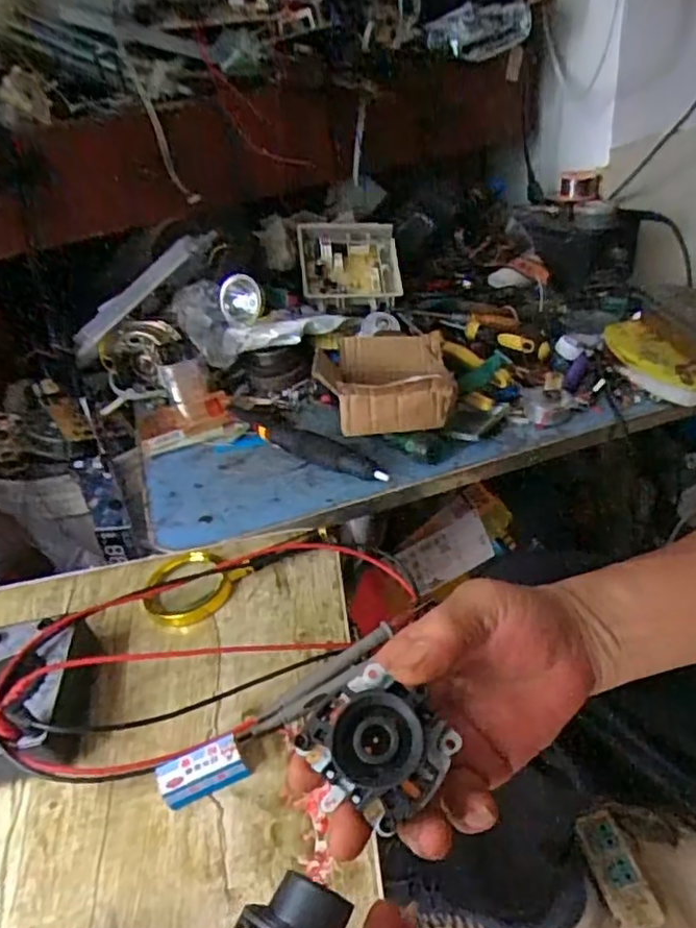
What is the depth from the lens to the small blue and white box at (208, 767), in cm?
39.7
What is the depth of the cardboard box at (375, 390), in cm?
63.6
